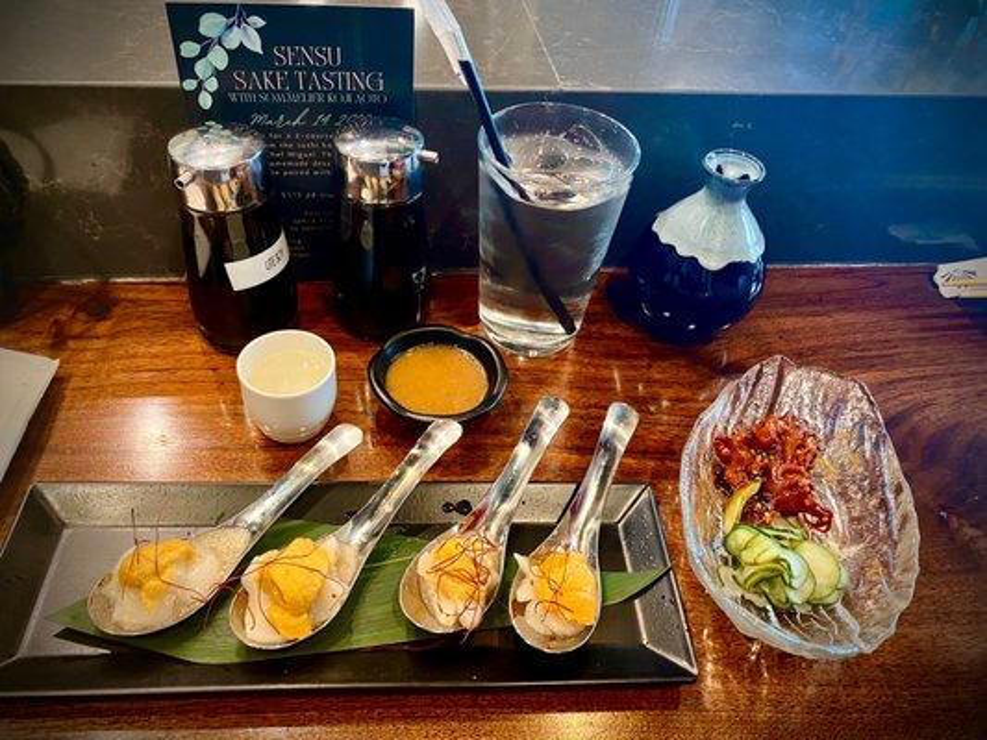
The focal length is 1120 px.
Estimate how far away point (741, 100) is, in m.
0.679
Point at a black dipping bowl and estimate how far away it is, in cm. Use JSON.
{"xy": [449, 339], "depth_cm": 65.0}
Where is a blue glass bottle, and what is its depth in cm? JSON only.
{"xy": [699, 258], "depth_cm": 64.6}
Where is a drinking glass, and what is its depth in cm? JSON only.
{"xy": [549, 221], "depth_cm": 61.8}
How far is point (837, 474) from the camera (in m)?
0.627
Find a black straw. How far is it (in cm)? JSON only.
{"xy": [506, 204], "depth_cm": 62.0}
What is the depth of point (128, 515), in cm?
57.3
